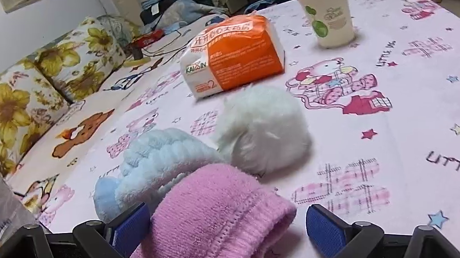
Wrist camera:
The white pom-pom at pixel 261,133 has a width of 6 cm.
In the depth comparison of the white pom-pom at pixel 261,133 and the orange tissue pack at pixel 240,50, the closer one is the white pom-pom.
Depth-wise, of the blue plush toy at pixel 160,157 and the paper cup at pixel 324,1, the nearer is the blue plush toy.
